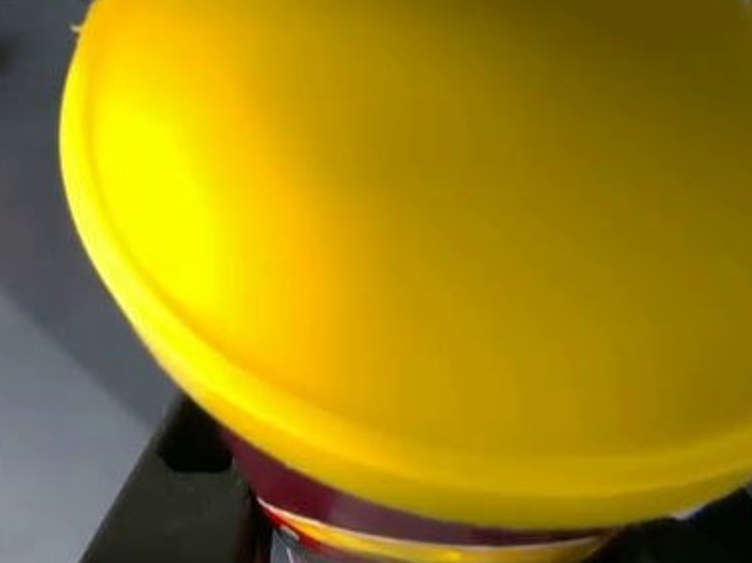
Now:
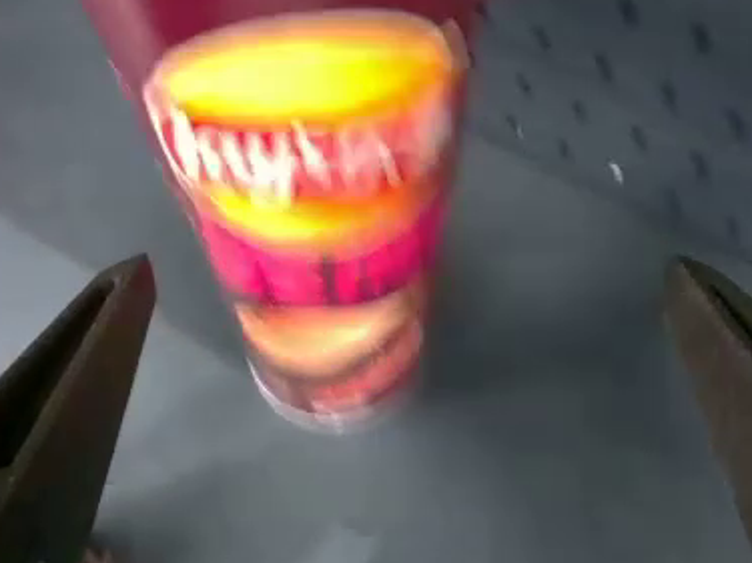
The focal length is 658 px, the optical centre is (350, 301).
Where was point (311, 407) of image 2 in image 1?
out of view
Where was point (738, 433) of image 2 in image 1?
on the gripper
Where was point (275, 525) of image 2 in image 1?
out of view
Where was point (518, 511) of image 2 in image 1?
out of view
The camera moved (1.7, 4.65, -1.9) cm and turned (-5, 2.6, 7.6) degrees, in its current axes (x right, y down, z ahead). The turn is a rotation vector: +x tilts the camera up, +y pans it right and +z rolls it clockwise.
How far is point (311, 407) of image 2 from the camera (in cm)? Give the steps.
In image 1: out of view, so can't triangulate
Depth ~ 22.2 cm
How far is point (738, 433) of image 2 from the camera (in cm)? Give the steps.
In image 1: it moves with the camera, so can't triangulate
Depth ~ 9.7 cm
